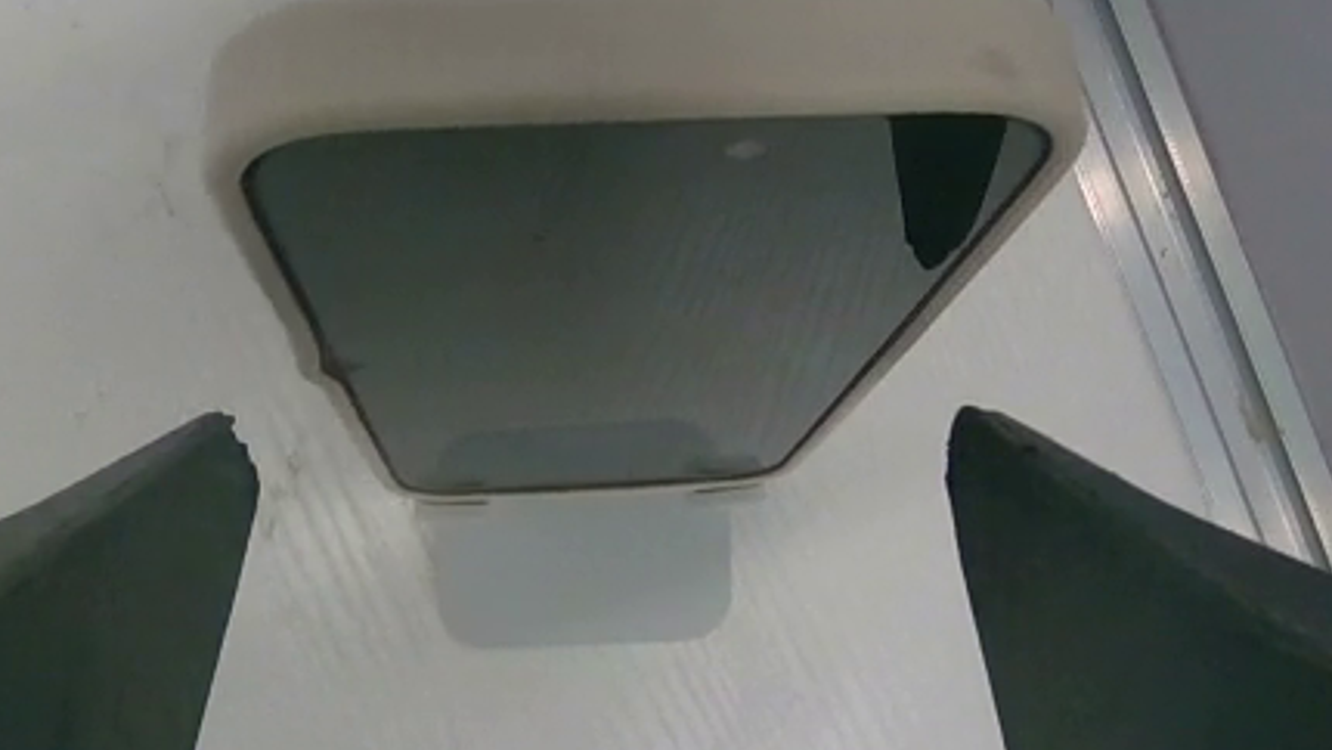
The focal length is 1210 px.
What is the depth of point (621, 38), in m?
0.09
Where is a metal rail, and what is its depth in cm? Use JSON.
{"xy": [1104, 66], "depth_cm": 29.8}
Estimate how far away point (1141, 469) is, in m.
0.28
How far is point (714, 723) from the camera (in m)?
0.28
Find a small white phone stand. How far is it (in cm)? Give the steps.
Pixel: (577, 577)
Edge pixels: (431, 576), (728, 566)
Apparent span = sqrt((728 - 431)^2 + (576 - 566)^2) = 297 px
Real span ≈ 6.7 cm
Distance = focal length * real span / apparent span = 1210 * 6.7 / 297 = 27.3 cm
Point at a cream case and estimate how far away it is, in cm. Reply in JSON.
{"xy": [639, 237], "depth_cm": 11.4}
